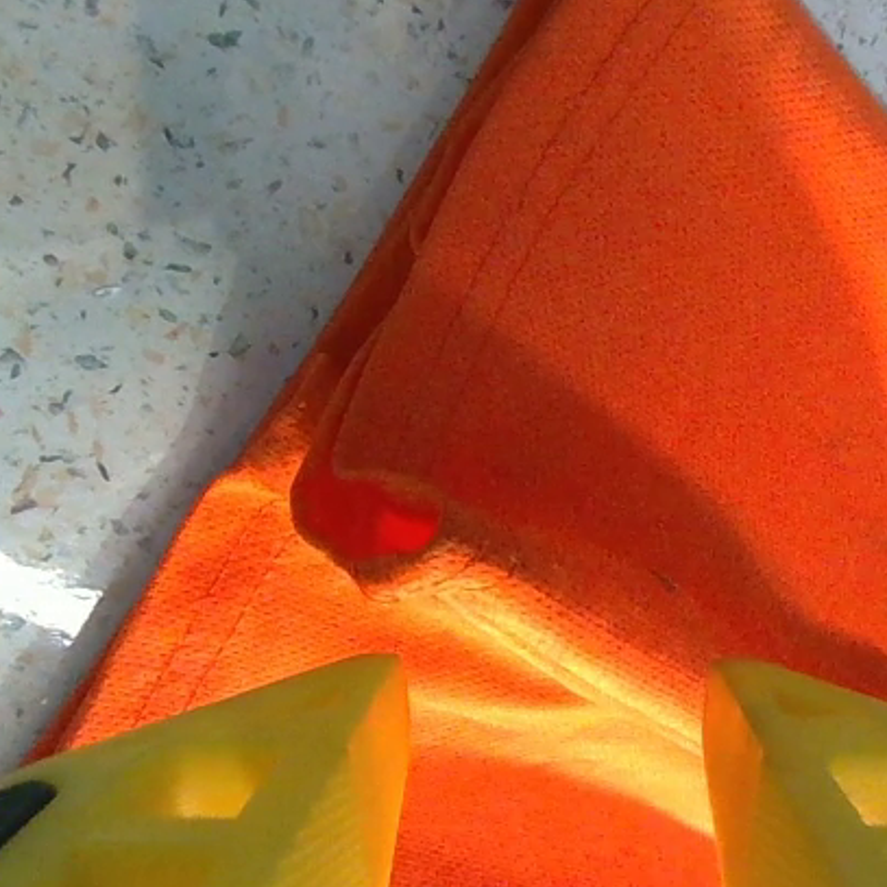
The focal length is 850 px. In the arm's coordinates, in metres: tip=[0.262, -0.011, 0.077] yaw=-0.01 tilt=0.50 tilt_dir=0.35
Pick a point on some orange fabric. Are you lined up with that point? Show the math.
Orange fabric: at (681, 382)
Spot straight below the gripper: (510, 648)
Gap right in the picture ≈ 0.060 m
Gap up in the picture ≈ 0.012 m
Picture right, in the arm's axes = (cos(yaw), sin(yaw)) = (cos(-0.01), sin(-0.01)) = (1.000, -0.010)
Picture up, in the arm's axes = (-sin(yaw), cos(yaw)) = (0.010, 1.000)
Move = gap right × picture right + gap up × picture up = 0.060 × (1.000, -0.010) + 0.012 × (0.010, 1.000) = (0.060, 0.011) m
Target = tip + move = (0.262, -0.011) + (0.060, 0.011) = (0.322, 0.000) m
Length of the move = √(0.060² + 0.011²) = 0.061 m
Lined up (within 0.02 m)? 0.061 ≥ 0.02, so no
